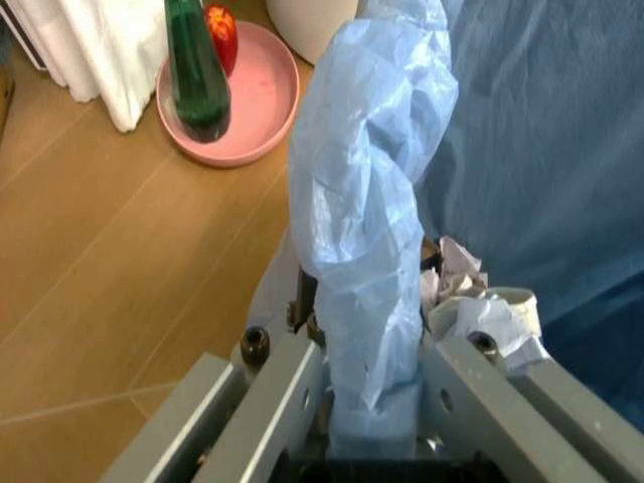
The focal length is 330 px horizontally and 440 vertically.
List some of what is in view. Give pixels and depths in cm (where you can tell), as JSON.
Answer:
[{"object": "pink dish", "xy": [257, 100], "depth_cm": 52.1}, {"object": "crinkly light-blue bag", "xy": [372, 191]}]

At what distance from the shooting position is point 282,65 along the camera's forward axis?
536 mm

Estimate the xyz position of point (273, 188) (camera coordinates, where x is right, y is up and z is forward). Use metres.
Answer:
(-0.067, 0.059, 0.482)

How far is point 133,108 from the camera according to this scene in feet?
1.54

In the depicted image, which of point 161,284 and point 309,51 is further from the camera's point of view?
point 309,51

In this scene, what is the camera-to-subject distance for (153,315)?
40.6cm

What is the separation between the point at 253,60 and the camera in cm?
54.2

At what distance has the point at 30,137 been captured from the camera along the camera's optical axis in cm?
46.8

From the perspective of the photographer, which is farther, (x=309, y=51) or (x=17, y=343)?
(x=309, y=51)

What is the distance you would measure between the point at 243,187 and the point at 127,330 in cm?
20.4

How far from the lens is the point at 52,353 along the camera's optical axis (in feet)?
1.25

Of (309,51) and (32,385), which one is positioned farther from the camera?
(309,51)

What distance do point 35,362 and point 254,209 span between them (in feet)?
0.95

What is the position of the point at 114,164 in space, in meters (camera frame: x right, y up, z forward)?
(-0.294, 0.083, 0.467)

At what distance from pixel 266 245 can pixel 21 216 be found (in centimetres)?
32.2

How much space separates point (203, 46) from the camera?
1.347 ft

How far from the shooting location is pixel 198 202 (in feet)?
1.52

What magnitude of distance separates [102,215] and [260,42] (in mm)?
313
